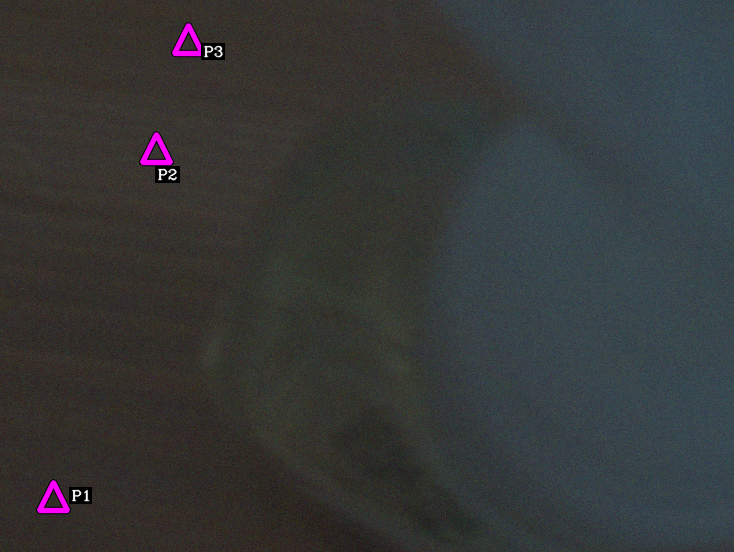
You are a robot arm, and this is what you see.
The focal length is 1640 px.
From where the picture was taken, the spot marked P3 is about 25.1 centimetres away.
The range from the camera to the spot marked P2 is 24.9 centimetres.
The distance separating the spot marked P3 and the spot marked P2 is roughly 1.8 centimetres.
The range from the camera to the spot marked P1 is 24.2 centimetres.
